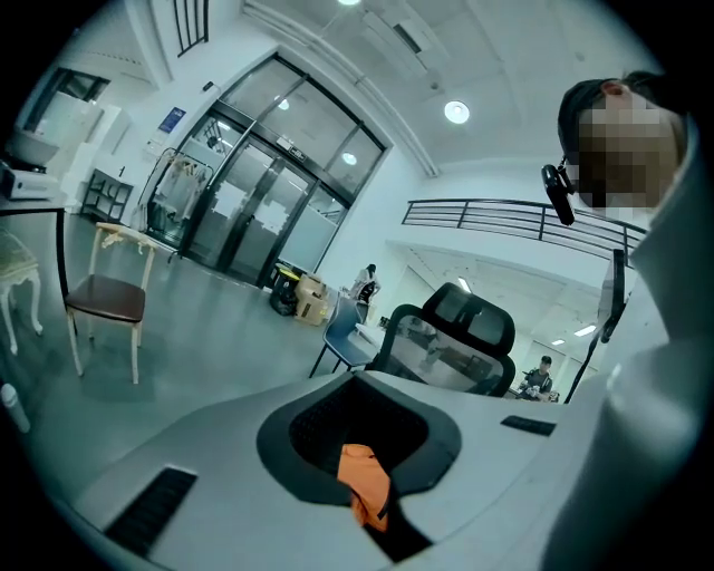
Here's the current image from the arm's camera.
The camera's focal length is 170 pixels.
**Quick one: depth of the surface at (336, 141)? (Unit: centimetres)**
304.1 centimetres

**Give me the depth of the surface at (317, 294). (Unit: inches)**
116.7 inches

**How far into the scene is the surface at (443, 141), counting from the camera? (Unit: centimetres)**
305.7 centimetres

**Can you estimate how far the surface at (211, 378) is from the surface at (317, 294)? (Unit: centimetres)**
217.1 centimetres

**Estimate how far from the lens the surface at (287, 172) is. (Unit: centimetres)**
271.9 centimetres

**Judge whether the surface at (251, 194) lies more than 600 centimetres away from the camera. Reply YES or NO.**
NO

